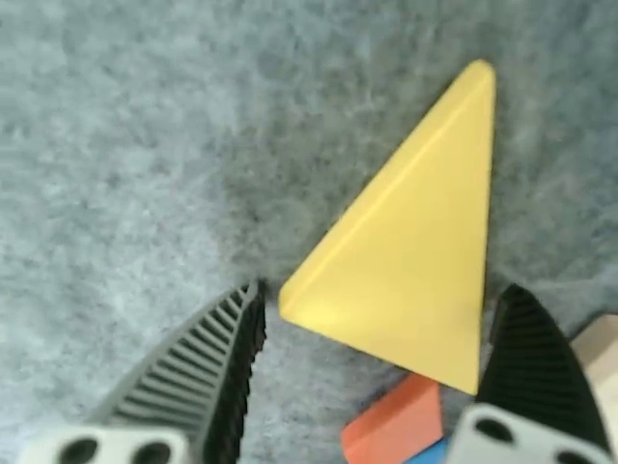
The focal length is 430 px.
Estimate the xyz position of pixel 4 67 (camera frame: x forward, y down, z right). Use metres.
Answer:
(0.082, -0.031, -0.057)

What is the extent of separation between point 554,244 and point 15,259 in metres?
0.135

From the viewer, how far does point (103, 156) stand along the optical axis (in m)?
0.094

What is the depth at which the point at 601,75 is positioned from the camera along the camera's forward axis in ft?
0.273

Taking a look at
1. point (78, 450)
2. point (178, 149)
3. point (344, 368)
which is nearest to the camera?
point (78, 450)

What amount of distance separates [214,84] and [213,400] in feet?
0.197

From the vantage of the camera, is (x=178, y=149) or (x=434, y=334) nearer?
(x=178, y=149)

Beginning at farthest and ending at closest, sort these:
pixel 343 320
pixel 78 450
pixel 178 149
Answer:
pixel 343 320 → pixel 178 149 → pixel 78 450

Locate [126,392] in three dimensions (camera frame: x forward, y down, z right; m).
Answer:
(0.084, 0.030, -0.035)

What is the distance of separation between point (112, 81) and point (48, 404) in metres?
0.123

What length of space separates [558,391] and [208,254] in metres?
0.081

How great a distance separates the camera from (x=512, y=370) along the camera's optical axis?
0.286ft

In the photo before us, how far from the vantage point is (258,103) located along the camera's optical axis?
86 millimetres

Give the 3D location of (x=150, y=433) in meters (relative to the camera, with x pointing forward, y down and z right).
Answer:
(0.072, 0.033, -0.026)

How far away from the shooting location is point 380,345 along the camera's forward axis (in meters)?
0.120

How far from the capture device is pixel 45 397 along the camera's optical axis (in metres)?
0.149

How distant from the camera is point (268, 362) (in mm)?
138

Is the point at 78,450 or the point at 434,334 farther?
the point at 434,334

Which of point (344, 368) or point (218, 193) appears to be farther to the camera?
point (344, 368)

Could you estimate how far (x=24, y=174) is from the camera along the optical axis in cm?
9.6

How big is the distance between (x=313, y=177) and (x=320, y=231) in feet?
0.050

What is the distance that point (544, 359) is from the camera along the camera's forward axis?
0.089m

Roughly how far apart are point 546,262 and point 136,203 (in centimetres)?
10.2
